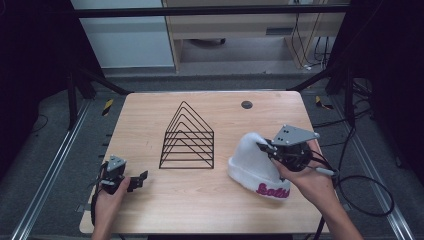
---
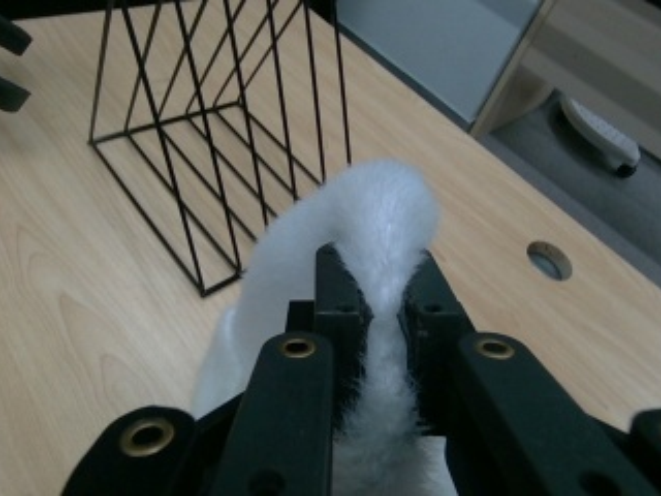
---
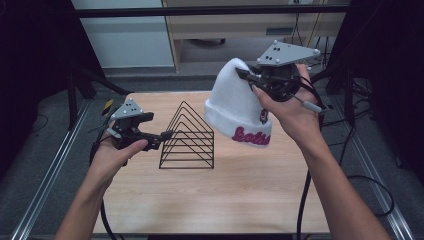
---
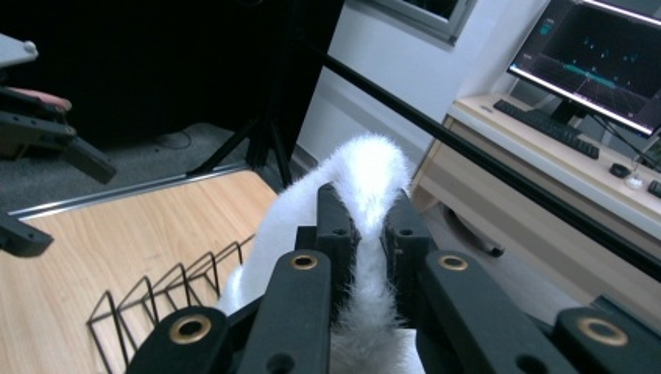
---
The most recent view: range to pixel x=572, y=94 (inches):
54
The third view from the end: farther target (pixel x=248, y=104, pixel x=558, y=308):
pixel x=248, y=104
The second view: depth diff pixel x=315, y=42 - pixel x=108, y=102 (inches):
6
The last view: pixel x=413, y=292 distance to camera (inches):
3
